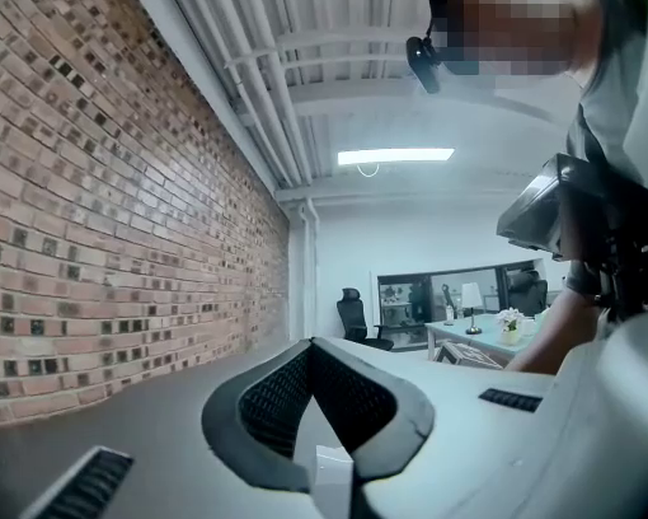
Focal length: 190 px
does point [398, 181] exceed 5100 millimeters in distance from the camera No.
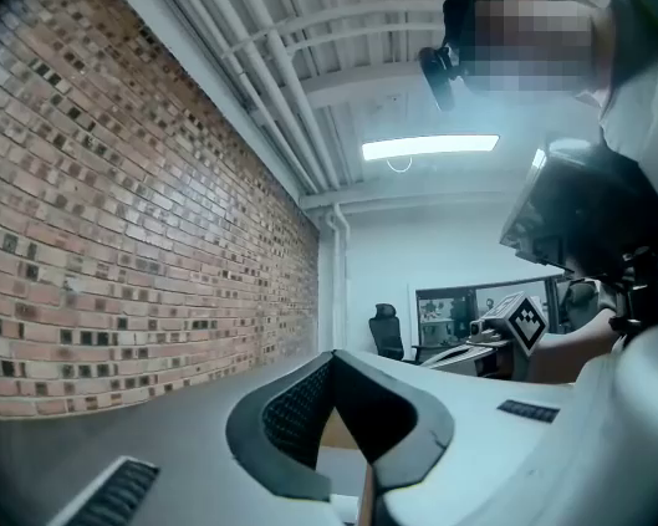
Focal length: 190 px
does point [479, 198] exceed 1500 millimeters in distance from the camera Yes.
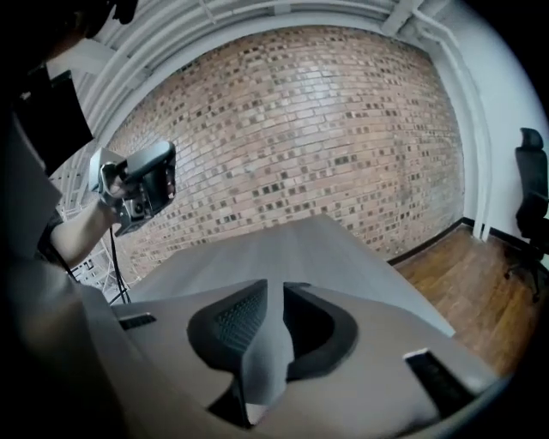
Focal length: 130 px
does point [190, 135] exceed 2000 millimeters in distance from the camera No.
